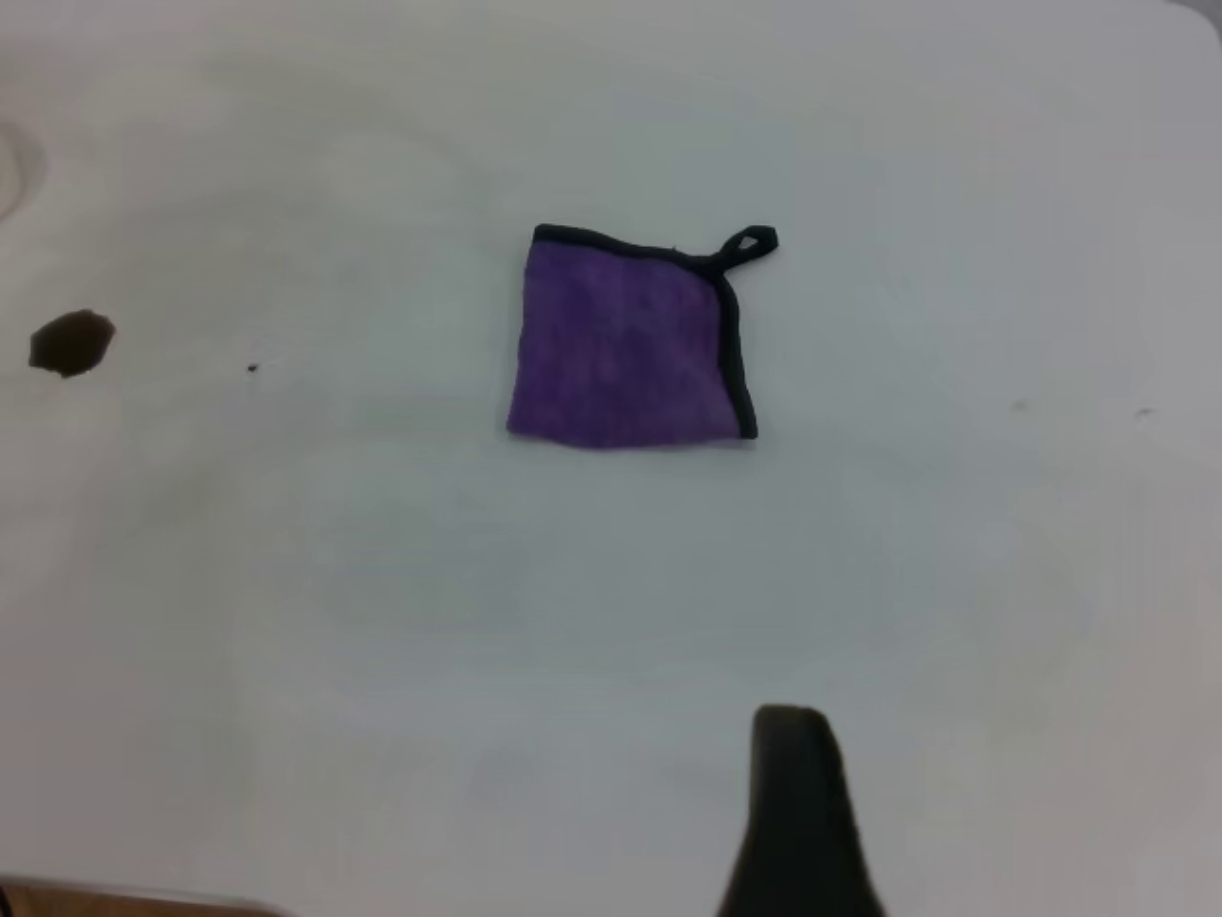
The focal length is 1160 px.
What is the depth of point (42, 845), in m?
0.454
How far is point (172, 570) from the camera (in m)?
0.513
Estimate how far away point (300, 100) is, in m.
0.659
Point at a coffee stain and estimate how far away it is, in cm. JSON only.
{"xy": [71, 342], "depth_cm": 57.4}
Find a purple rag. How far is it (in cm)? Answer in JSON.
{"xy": [631, 339], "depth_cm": 56.2}
